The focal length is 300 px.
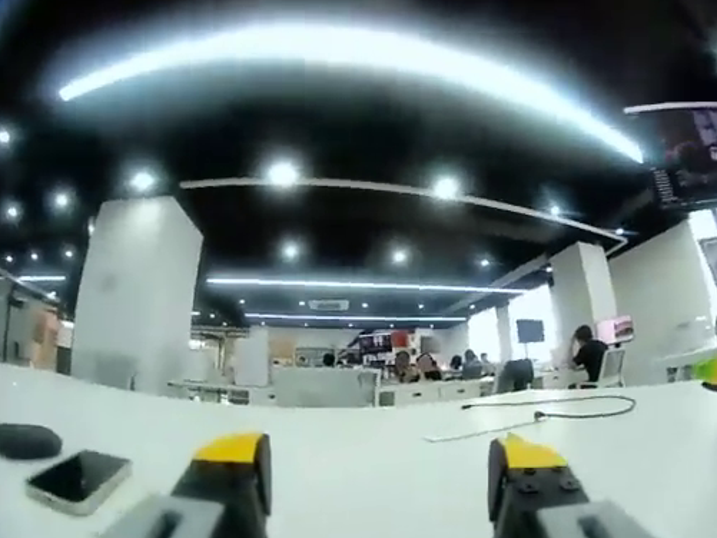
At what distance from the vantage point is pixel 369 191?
3635mm

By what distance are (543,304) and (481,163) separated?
451.7cm

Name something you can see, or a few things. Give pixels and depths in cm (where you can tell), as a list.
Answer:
- smartphone (79, 478)
- white desk (365, 492): 25.6 cm
- white square pillar (136, 295): 218.8 cm

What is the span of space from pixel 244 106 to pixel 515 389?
3510 mm

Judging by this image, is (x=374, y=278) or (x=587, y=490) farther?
(x=374, y=278)

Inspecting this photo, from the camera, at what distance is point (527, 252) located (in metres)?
4.855

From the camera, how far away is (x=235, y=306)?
19.233 ft

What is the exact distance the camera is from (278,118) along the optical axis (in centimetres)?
246.2

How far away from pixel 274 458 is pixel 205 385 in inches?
83.90

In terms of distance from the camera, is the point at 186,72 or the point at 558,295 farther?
the point at 558,295

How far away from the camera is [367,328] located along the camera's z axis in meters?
6.126

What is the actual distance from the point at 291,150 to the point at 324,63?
1067 mm

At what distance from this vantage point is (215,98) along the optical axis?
212.8 centimetres

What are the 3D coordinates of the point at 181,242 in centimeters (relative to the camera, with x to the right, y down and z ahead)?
(-192.4, -32.3, 286.1)

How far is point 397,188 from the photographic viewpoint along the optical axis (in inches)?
116.42

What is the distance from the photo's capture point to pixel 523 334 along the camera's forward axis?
12.479 ft

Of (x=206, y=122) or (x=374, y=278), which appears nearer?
(x=206, y=122)

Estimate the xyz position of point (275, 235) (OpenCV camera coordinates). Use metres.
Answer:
(-1.259, -0.521, 4.452)
